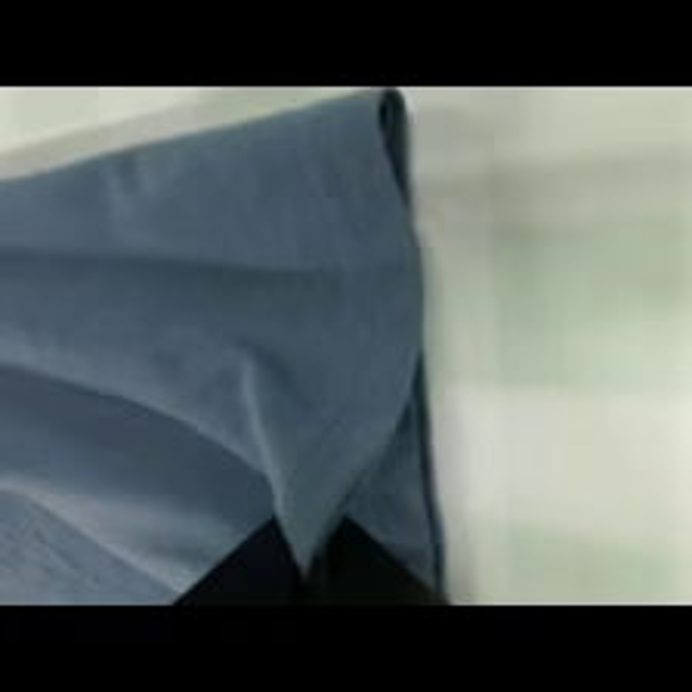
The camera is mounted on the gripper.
camera range to point (566,471) (inches) = 7.6
farther from lens, point (468,403) or point (653,356) = point (468,403)
distance from camera to point (687,508) (inches) = 7.1
point (440,227) camera range (inches) = 7.2
point (560,477) camera depth (inches) = 7.7
